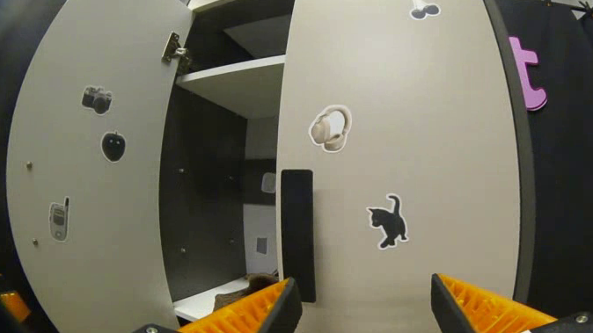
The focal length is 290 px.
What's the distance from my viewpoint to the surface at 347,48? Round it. 30 centimeters
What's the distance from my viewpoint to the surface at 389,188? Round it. 26 centimeters
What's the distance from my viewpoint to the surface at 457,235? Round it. 23 centimeters
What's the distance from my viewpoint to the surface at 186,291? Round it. 46 centimeters
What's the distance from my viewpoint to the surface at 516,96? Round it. 21 centimeters
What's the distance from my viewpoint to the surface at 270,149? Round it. 67 centimeters
